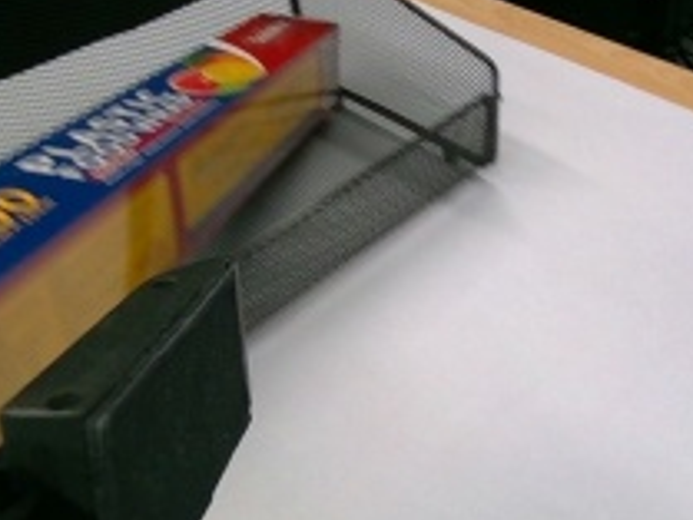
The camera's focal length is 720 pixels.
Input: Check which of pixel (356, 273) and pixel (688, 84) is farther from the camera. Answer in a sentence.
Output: Comparing pixel (688, 84) and pixel (356, 273), the more distant object is pixel (688, 84).
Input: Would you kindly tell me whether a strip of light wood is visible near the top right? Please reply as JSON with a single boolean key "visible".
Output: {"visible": true}
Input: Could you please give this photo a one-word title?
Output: Packaging
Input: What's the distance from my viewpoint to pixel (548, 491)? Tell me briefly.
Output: The scene depth at pixel (548, 491) is 10.8 inches.
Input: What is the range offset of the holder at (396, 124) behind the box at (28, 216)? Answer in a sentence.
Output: The depth gap between the box at (28, 216) and the farther holder at (396, 124) is 7.6 inches.
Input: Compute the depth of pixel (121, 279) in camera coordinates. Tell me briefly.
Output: In camera coordinates, pixel (121, 279) has a depth of 11.8 inches.
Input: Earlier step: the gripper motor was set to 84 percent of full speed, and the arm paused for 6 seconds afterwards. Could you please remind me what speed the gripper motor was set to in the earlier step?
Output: 84 percent of full speed
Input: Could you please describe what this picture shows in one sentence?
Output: A long, colourful box with the word "PLASTIC" on it rests in a dark wire mesh tray on a white surface, with a dark gripper part in the foreground.
